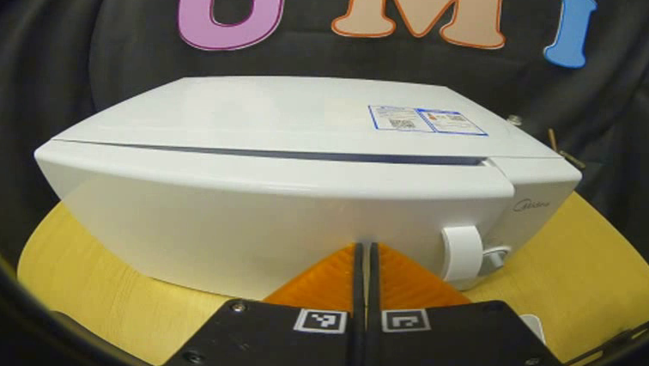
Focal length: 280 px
- Which of pixel column 311, row 307 and the white microwave near column 297, row 180 is at the front, depth-wise?
- pixel column 311, row 307
- Measure how much further back pixel column 249, row 259 is relative to pixel column 264, row 346.
- about 11.2 centimetres
- Which object, pixel column 231, row 285 or pixel column 284, row 342, has more distance to the camera?
- pixel column 231, row 285
- Calculate the distance from pixel column 264, row 346 to the white microwave near column 297, row 180.
- about 8.5 centimetres
- Given pixel column 255, row 39 and pixel column 389, row 152, return the one closer to the camera.
- pixel column 389, row 152
